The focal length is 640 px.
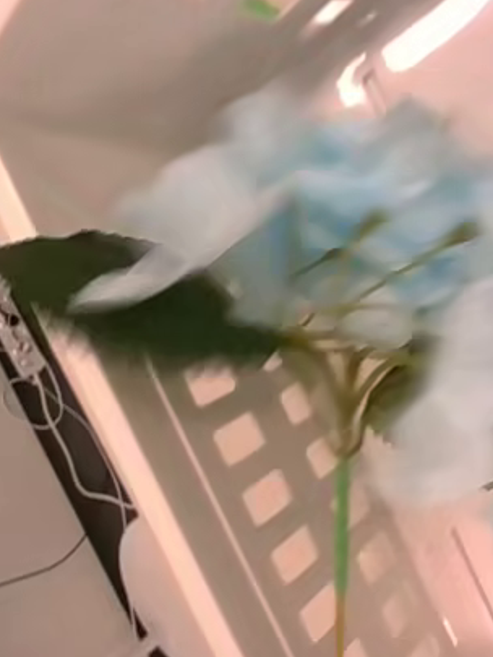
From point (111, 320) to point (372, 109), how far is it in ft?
0.415

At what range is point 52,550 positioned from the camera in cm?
176.9

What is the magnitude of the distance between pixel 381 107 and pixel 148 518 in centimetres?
17.5

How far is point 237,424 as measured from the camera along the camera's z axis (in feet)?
0.813

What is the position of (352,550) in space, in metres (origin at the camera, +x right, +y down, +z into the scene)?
(0.045, 0.095, 0.265)

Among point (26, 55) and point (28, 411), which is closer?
point (26, 55)

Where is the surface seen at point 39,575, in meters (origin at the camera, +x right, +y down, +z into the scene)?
(-0.576, 0.688, 1.703)

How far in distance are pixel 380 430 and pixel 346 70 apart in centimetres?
14.5

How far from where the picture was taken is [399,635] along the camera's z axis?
266mm

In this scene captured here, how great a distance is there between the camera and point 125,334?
225 mm

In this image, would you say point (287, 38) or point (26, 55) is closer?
point (26, 55)

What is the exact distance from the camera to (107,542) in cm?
188.3

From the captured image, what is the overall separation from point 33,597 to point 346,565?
5.430 ft

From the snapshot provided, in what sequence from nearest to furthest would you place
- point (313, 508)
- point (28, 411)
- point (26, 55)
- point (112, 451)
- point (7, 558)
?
point (26, 55), point (112, 451), point (313, 508), point (7, 558), point (28, 411)

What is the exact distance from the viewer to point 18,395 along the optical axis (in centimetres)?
196.3

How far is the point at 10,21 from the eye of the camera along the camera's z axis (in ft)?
0.608

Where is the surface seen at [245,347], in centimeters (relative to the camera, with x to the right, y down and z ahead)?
(0.0, 0.8, 25.6)

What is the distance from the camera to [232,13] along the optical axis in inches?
8.74

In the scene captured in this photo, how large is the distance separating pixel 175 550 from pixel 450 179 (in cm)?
16.4

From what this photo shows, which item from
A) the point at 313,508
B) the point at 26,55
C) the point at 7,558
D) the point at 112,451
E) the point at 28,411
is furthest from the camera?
the point at 28,411

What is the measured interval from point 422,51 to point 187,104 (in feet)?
0.296

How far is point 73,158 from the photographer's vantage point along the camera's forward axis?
24.0 cm

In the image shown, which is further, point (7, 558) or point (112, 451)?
point (7, 558)
